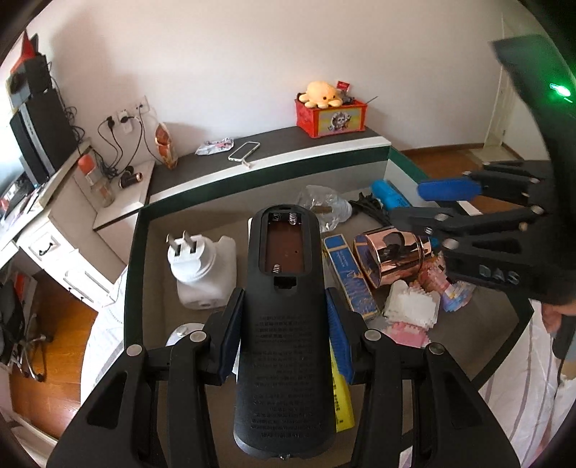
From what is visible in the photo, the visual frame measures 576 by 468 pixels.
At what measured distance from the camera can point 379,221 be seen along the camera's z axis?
0.21 meters

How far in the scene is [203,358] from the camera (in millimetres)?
68

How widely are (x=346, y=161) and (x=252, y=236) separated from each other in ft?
0.46

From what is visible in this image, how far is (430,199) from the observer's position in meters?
0.16

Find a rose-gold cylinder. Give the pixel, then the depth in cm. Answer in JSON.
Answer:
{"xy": [392, 259], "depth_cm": 14.8}

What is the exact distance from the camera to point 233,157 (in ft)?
3.01

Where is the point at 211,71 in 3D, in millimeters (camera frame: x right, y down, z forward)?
(-317, -743, 752)

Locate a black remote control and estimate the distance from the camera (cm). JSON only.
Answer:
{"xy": [284, 274], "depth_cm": 11.2}

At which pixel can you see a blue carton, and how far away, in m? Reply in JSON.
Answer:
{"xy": [349, 277], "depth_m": 0.166}

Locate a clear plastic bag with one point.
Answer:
(324, 202)

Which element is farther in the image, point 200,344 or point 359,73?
point 359,73

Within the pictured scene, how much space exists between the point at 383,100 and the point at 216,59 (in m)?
1.04

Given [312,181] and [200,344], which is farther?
[312,181]

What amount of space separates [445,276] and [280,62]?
1.11 meters

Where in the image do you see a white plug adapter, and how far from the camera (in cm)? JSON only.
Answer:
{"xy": [202, 266], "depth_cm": 13.9}

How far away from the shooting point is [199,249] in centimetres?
13.8

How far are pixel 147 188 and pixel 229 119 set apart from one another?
1.688ft

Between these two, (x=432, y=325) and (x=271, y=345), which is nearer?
(x=271, y=345)

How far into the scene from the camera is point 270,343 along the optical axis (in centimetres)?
8.9

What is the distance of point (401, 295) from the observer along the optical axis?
0.448 ft

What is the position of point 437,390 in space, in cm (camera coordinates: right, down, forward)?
(4.8, 4.8, 4.3)

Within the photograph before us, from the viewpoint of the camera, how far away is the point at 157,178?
883 millimetres
